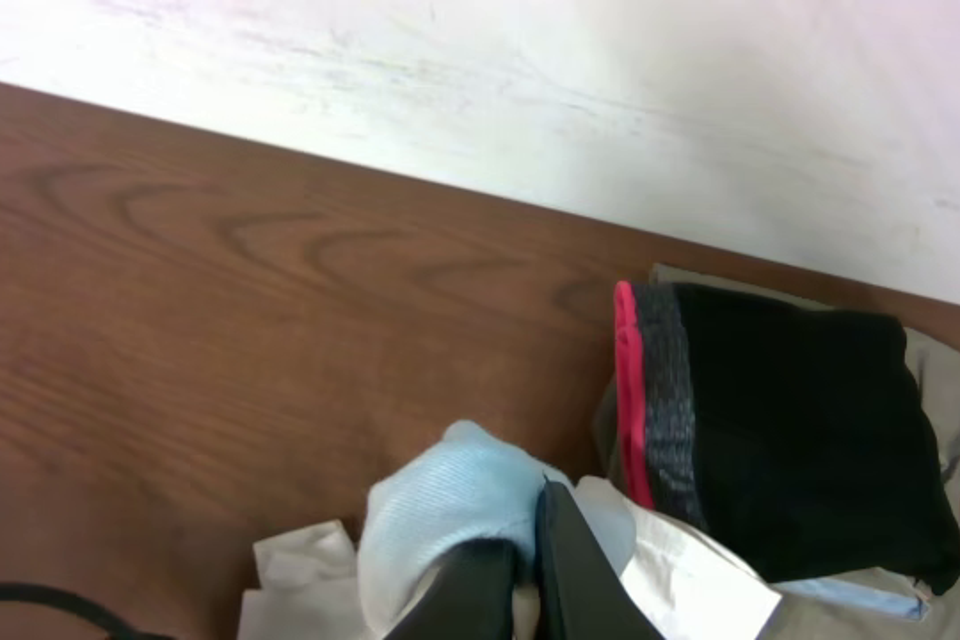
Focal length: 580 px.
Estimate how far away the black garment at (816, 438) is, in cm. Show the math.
Real size ~ 22.3 cm
Edges: (645, 428), (935, 446)
Size in pixels = sqrt((935 - 645)**2 + (446 - 428)**2) = 291 px
Distance from the camera = focal length * real size / size in pixels = 580 * 22.3 / 291 = 44.4 cm
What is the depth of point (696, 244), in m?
0.579
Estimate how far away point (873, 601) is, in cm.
40.9
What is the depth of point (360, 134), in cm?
55.3
